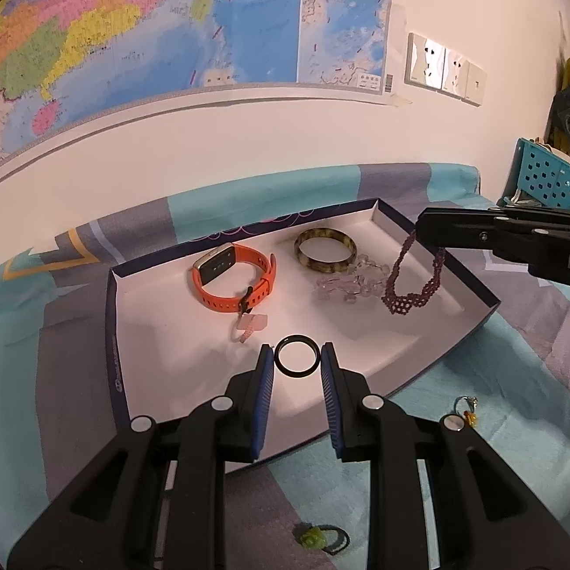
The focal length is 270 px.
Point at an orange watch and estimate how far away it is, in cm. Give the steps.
Position in the image: (219, 260)
Endpoints: (191, 270), (272, 287)
Size in pixels = sqrt((272 - 191)**2 + (287 - 270)**2) = 83 px
Physical size ~ 6.8 cm
Depth = focal length * physical size / size in pixels = 270 * 6.8 / 83 = 22.1 cm
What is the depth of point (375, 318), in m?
0.21
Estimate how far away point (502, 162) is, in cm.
55.0
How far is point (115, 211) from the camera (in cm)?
24.3
